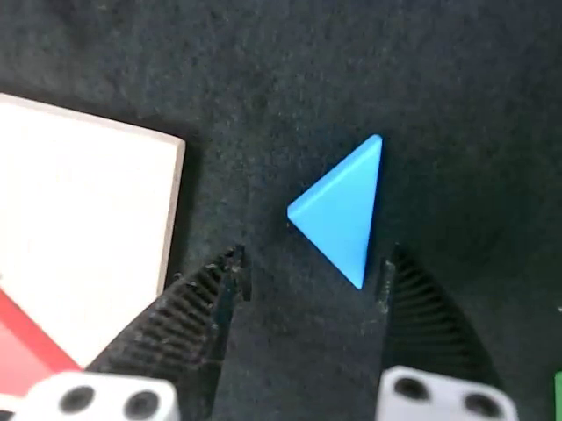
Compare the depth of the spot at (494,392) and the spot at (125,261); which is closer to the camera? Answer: The spot at (494,392)
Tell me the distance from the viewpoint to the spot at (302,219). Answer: About 0.123 m
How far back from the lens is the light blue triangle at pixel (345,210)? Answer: About 0.121 m
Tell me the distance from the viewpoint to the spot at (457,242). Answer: About 0.130 m
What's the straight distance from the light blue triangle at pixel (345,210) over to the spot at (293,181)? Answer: About 0.018 m
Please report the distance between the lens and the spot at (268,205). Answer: About 0.127 m
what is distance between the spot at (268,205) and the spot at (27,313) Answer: About 0.094 m
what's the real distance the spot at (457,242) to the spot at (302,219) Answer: About 0.052 m
